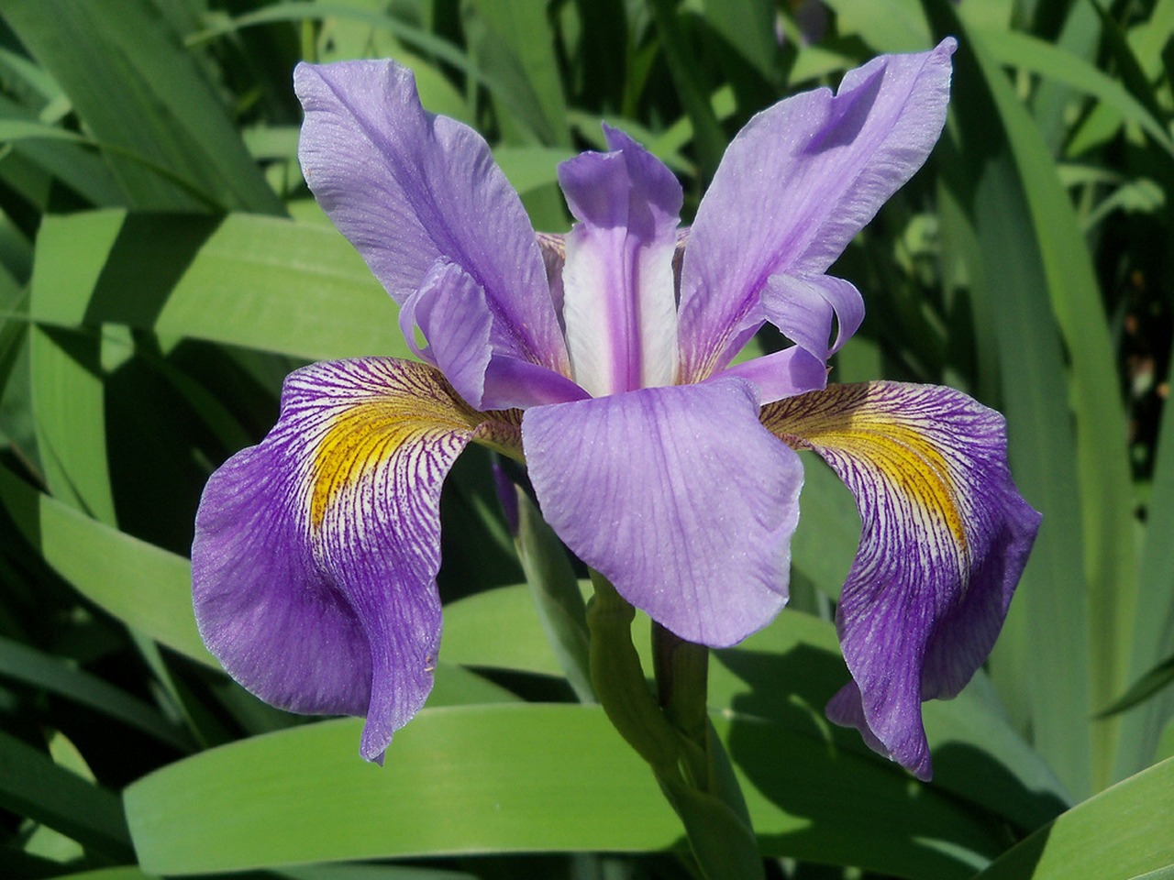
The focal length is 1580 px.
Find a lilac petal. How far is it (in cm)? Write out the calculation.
Pixel: (336, 544)
Endpoints: (297, 710), (378, 361)
Size in pixels = sqrt((378 - 297)^2 + (710 - 361)^2) = 358 px
Actual size: about 4.1 cm
Distance = focal length * actual size / size in pixels = 1580 * 4.1 / 358 = 18.1 cm
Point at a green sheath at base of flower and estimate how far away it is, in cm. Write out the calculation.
Pixel: (627, 679)
Endpoints: (592, 572), (660, 774)
Size in pixels = sqrt((660 - 592)^2 + (774 - 572)^2) = 213 px
Actual size: about 2.6 cm
Distance = focal length * actual size / size in pixels = 1580 * 2.6 / 213 = 19.3 cm
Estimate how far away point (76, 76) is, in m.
0.28
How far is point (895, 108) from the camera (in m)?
0.20
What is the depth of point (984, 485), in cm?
19.0
